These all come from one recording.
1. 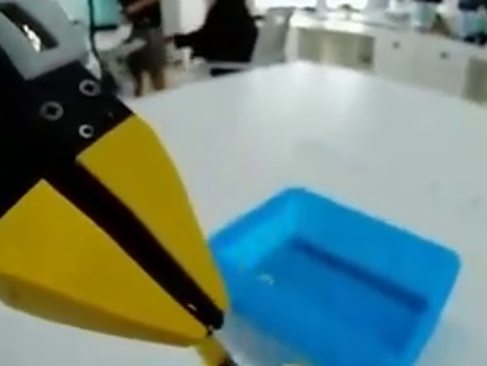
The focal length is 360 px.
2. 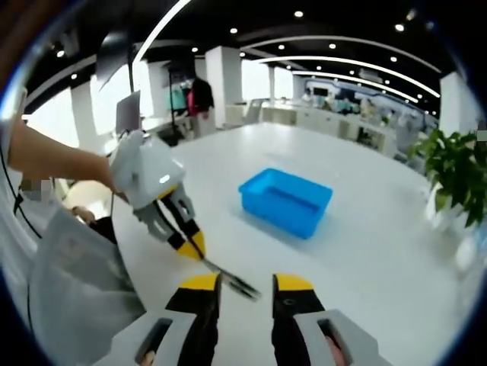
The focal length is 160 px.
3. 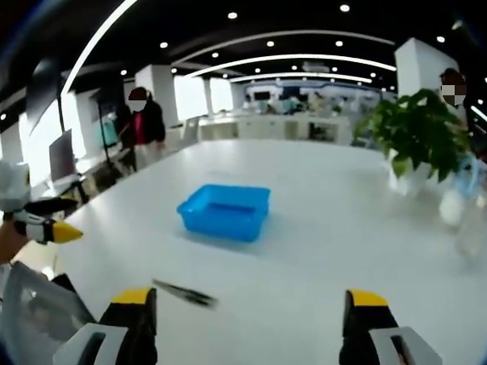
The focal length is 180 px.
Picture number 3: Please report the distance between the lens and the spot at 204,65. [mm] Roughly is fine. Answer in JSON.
{"value_mm": 3795}
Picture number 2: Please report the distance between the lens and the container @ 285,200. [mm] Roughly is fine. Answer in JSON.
{"value_mm": 372}
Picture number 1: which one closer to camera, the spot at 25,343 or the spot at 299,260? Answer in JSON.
{"value": "spot at 25,343"}
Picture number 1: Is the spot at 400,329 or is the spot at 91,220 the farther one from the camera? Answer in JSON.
{"value": "spot at 400,329"}
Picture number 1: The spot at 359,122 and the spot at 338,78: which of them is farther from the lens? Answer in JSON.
{"value": "spot at 338,78"}
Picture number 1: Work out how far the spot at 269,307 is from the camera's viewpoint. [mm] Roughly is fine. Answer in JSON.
{"value_mm": 239}
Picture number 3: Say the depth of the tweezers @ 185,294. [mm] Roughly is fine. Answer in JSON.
{"value_mm": 224}
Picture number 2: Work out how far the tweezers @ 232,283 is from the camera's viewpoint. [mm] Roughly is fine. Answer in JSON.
{"value_mm": 216}
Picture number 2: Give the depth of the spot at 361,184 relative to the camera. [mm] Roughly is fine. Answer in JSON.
{"value_mm": 430}
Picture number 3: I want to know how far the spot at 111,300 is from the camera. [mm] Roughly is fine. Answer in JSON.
{"value_mm": 199}
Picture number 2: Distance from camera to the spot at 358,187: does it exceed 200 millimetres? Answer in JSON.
{"value": true}
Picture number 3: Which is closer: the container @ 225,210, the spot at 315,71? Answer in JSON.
{"value": "container @ 225,210"}
